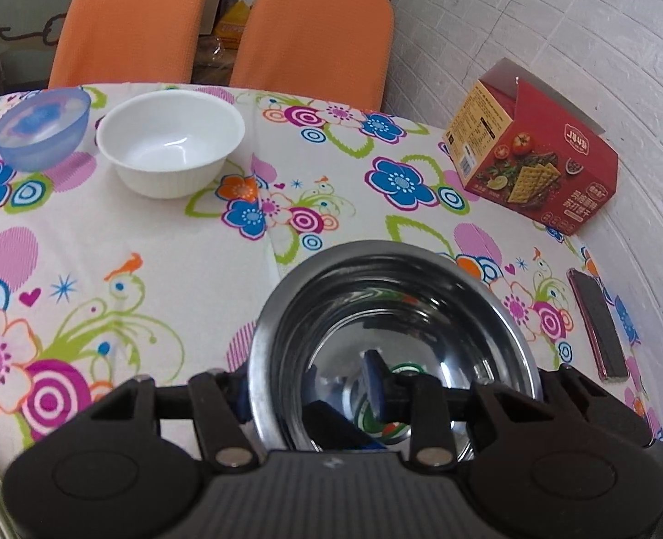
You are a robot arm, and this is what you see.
> What is the depth value of the flowered table at (142, 245)? Use a full sentence.
The camera is separated from the flowered table at (142, 245) by 20.8 centimetres.
> If I'm looking through this camera, how far away is the metal bowl at (395, 336)? Use a full sentence.
From where the picture was taken, the metal bowl at (395, 336) is about 17.4 centimetres away.
> Which one is more in the foreground, pixel (63, 348) or the dark phone at (601, 327)? Use a full sentence.
Of pixel (63, 348) and the dark phone at (601, 327), the lower depth value goes to pixel (63, 348).
> Quick one: the red cracker box at (532, 158) nearer the lens than the white bowl at (170, 141)?
no
